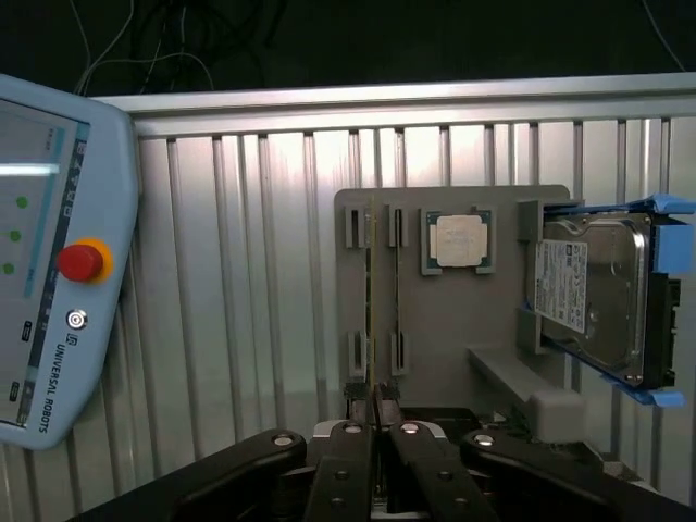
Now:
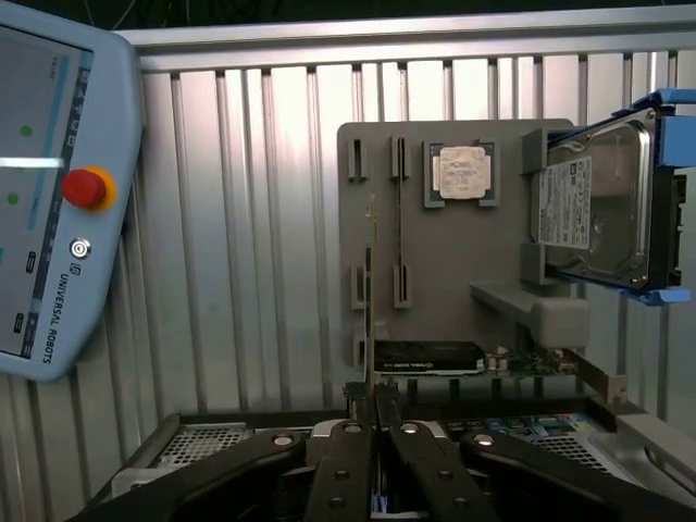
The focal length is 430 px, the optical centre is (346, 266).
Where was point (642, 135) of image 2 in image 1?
[636, 237]
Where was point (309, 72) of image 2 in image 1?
[306, 136]
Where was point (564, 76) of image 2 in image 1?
[560, 141]
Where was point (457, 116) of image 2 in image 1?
[453, 180]
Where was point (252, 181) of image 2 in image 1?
[250, 246]
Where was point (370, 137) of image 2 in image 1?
[367, 205]
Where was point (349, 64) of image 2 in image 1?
[346, 130]
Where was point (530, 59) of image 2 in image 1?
[526, 125]
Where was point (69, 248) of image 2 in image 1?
[65, 319]
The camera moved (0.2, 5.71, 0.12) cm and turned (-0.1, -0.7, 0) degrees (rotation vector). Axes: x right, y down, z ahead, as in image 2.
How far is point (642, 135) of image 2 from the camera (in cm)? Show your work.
In image 1: (636, 237)
Lens distortion: small
Corrected for the turn = (636, 237) rotated by (0.1, 0.7, 0) degrees = (644, 236)
Parallax in y = 236 - 135 = 101 px
Pixels from centre = 236 - 266 = -30 px
Depth = (focal length × move down - pixels from centre × move ahead) / parallax = (430 × 5.71 - (-30) × 0.12) / 101 = (2455.3 - (-3.6)) / 101 = 2458.9 / 101 = 24.3 cm
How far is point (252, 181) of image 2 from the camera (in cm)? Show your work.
In image 1: (250, 246)
Lens distortion: small
Corrected for the turn = (250, 246) rotated by (0.1, 0.7, 0) degrees = (255, 245)
Parallax in y = 245 - 181 = 64 px
Pixels from centre = 245 - 266 = -21 px
Depth = (focal length × move down - pixels from centre × move ahead) / parallax = (430 × 5.71 - (-21) × 0.12) / 64 = (2455.3 - (-2.52)) / 64 = 2457.82 / 64 = 38.4 cm
